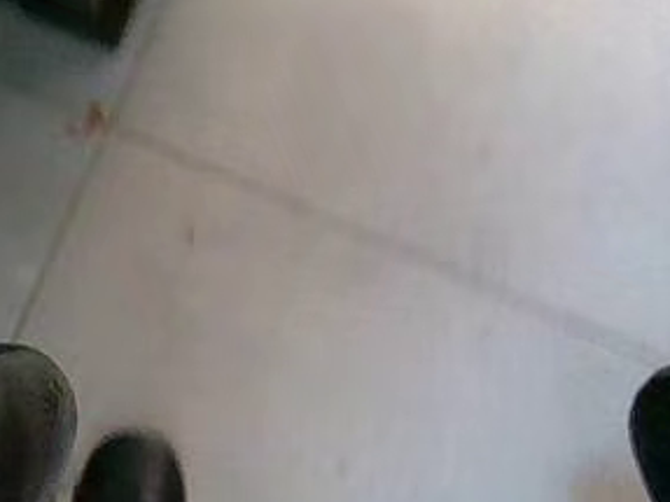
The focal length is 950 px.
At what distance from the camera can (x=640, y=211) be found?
677 mm

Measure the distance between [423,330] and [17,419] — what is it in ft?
1.864

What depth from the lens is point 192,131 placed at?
2.095 feet

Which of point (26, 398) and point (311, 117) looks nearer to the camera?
point (26, 398)

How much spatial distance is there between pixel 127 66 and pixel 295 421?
0.869ft

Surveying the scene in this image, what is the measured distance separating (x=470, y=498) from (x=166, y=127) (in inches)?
12.82

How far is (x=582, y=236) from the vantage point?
670 millimetres

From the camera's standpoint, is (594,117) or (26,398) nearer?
(26,398)

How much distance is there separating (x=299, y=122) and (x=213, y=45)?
0.078 metres

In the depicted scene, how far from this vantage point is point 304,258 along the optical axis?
0.644 meters

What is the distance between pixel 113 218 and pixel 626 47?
0.377m

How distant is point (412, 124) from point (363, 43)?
0.214 feet

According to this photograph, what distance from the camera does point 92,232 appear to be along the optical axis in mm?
626

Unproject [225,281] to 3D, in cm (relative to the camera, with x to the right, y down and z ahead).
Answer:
(-7.5, 2.1, 63.5)

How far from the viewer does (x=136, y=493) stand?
584 millimetres

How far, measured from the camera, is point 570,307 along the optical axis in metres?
0.665

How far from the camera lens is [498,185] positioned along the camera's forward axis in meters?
0.664

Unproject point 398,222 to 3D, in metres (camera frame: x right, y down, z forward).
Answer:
(0.042, -0.018, 0.653)

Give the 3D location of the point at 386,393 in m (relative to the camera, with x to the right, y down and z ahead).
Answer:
(0.034, 0.098, 0.644)

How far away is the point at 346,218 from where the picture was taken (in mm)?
649

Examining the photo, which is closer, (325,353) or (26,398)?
(26,398)
